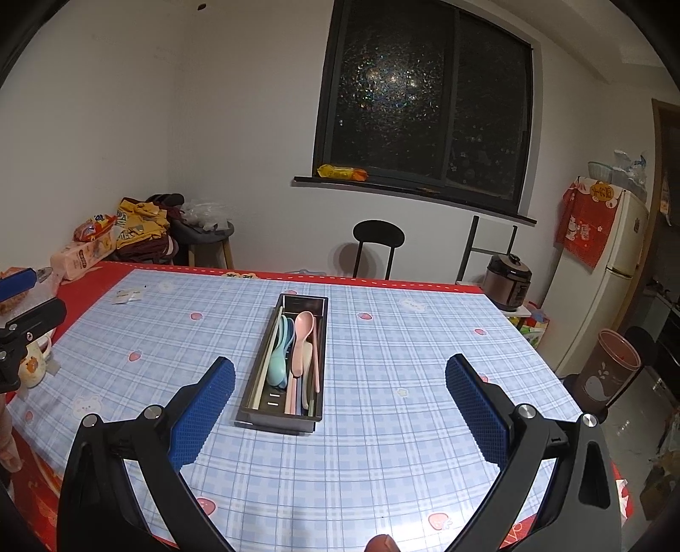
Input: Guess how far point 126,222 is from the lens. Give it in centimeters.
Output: About 78.5 cm.
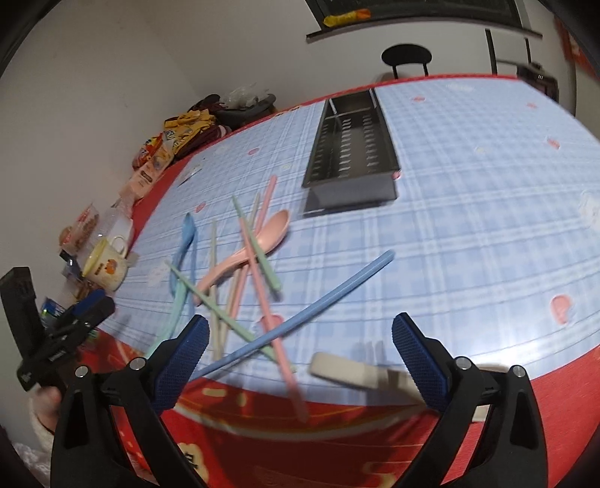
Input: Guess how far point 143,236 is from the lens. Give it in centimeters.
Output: About 45.8 cm.
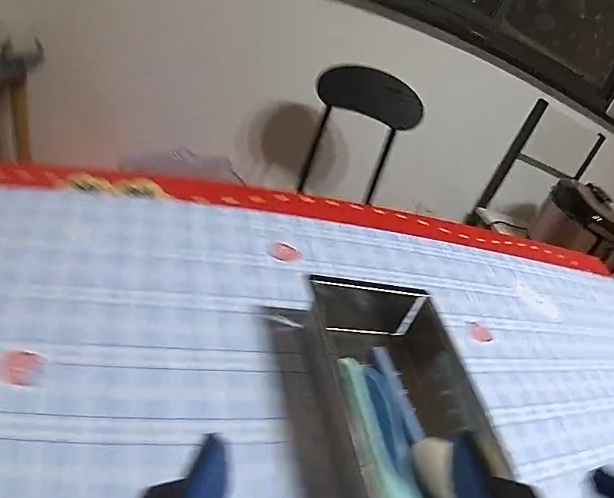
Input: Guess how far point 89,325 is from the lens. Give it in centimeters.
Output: About 26.4 cm.
